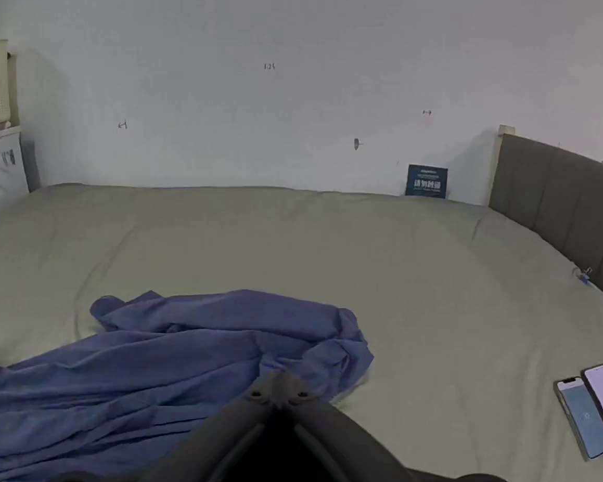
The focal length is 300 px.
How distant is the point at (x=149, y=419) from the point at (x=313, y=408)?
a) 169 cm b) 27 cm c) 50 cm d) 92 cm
b)
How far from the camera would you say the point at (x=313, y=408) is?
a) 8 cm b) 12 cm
a)
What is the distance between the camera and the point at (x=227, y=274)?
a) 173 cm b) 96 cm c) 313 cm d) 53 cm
d)
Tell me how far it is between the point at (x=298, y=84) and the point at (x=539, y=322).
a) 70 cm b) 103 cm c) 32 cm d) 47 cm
b)
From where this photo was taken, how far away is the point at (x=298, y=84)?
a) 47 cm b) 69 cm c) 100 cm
c)
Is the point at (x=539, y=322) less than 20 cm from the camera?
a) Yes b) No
b)
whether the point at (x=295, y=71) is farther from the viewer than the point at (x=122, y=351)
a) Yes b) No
a)
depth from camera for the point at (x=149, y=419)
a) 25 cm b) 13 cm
a)
